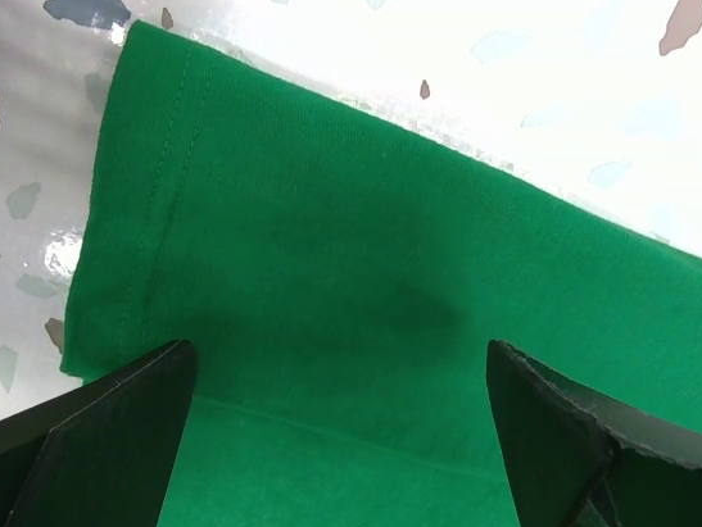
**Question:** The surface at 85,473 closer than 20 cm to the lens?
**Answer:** Yes

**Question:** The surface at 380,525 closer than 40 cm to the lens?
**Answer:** Yes

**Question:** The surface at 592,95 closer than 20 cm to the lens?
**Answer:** Yes

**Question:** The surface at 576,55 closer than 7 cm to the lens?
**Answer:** No

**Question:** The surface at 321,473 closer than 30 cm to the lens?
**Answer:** Yes

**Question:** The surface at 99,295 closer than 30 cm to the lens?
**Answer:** Yes

